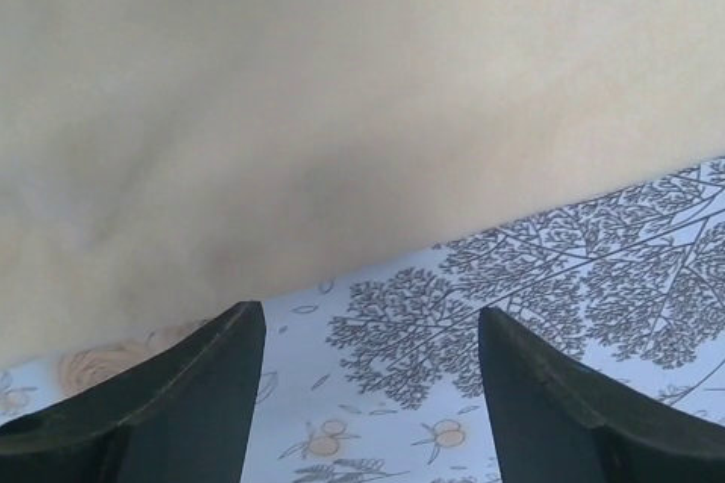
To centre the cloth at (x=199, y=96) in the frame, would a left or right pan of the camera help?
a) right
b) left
b)
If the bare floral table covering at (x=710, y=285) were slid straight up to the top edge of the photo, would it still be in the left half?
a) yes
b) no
b)
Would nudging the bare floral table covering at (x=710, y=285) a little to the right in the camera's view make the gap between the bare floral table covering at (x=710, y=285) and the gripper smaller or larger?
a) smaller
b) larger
b)
